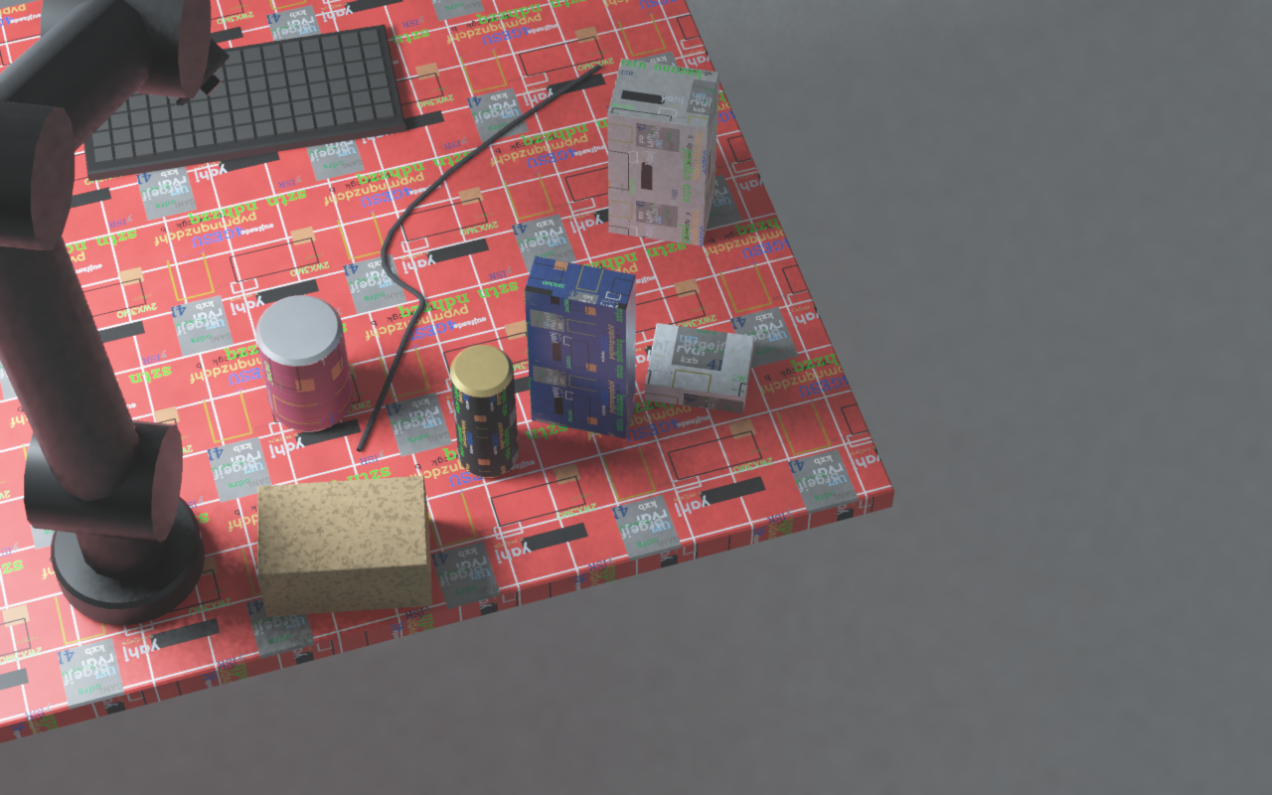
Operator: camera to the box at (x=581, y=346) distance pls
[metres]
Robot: 2.21 metres.
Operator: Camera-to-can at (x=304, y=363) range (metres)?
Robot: 2.23 metres.
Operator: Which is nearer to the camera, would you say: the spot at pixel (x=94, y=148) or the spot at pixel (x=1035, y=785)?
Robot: The spot at pixel (x=94, y=148).
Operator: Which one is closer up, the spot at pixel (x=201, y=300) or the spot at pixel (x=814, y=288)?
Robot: The spot at pixel (x=201, y=300).
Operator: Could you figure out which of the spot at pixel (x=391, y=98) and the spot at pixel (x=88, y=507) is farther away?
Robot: The spot at pixel (x=391, y=98).
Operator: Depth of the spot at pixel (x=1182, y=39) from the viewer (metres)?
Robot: 3.82 metres.
